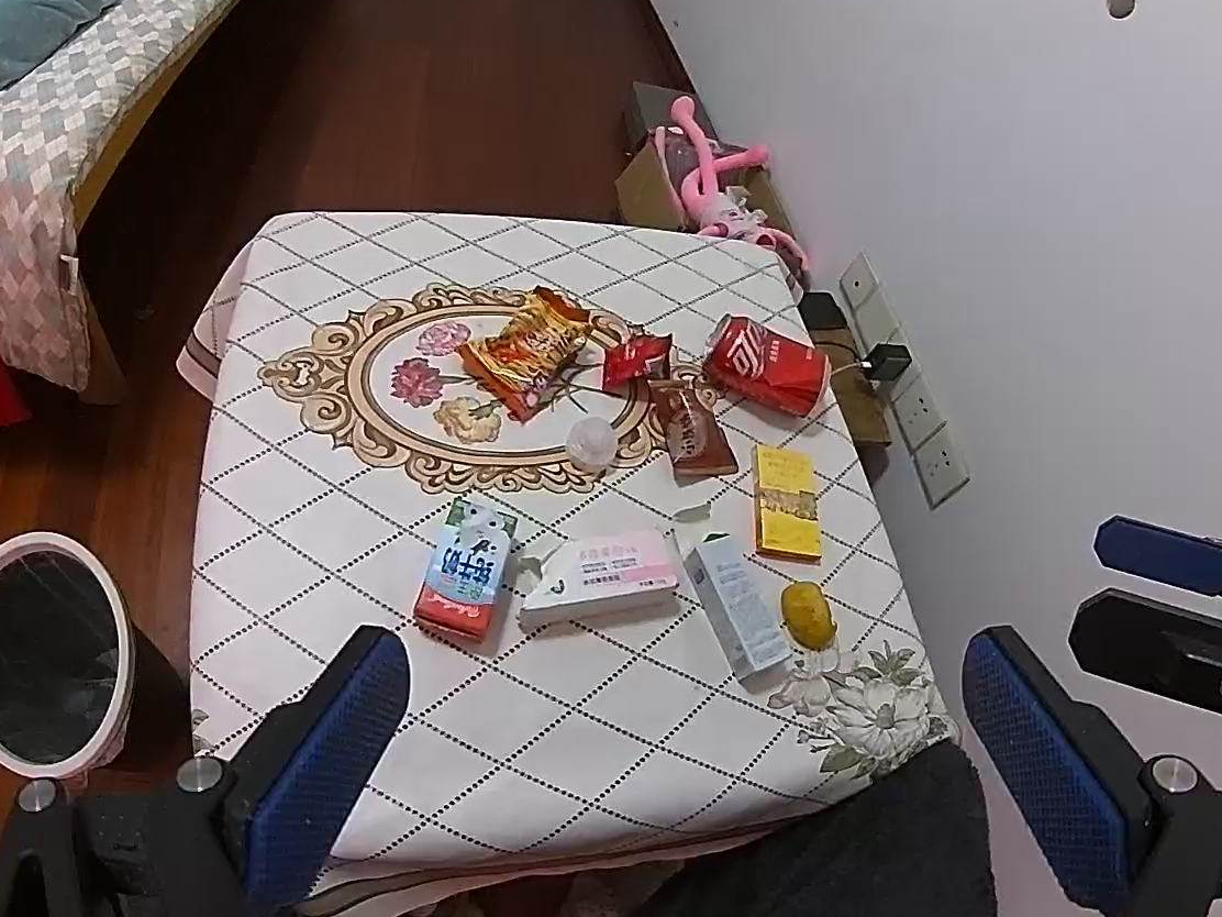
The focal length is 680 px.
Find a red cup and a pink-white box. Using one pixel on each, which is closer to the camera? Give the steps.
Red cup: at (768, 365), depth: about 58.4 cm
Pink-white box: at (607, 579), depth: about 44.3 cm
Compare the depths: 44.3 < 58.4
Closer to the camera: pink-white box
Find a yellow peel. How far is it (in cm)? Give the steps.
Position in the image: (810, 615)
Opposite edges: (795, 580), (817, 652)
Size in pixels = sqrt((817 - 795)^2 + (652 - 580)^2) = 75 px
True size: about 5.9 cm
Depth = focal length * true size / size in pixels = 680 * 5.9 / 75 = 53.5 cm
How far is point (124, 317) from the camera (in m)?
0.855
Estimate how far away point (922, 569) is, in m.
0.962
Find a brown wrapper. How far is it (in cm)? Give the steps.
Position in the image: (691, 437)
Opposite edges: (672, 379), (710, 477)
Size in pixels = sqrt((710 - 672)^2 + (477 - 379)^2) = 105 px
True size: about 8.7 cm
Depth = focal length * true size / size in pixels = 680 * 8.7 / 105 = 56.3 cm
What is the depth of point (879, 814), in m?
0.421
